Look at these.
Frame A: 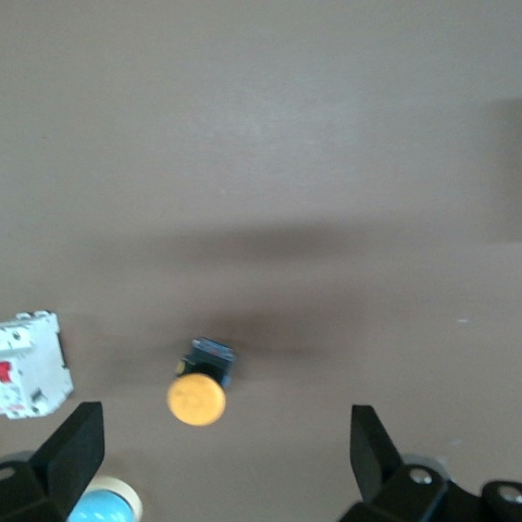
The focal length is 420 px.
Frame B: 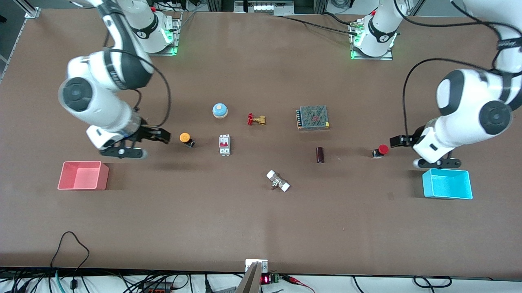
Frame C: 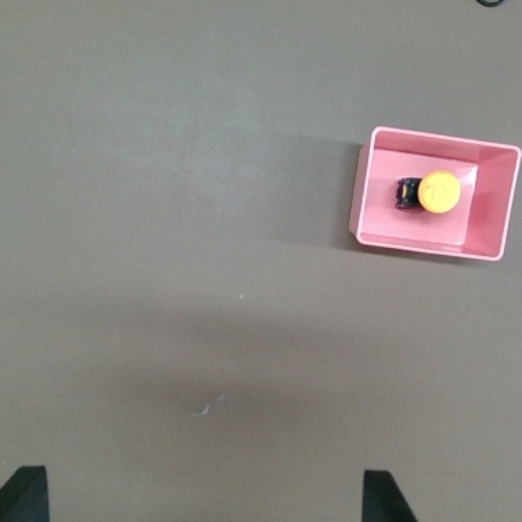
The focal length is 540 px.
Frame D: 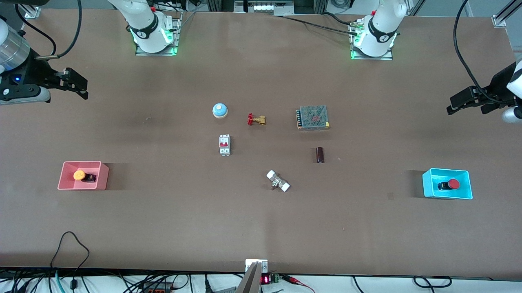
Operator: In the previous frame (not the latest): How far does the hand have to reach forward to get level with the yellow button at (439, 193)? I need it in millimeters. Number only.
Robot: 334
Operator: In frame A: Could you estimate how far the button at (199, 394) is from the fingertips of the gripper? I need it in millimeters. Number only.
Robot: 139
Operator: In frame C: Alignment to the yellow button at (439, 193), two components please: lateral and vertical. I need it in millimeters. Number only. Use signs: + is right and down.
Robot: (190, -108)
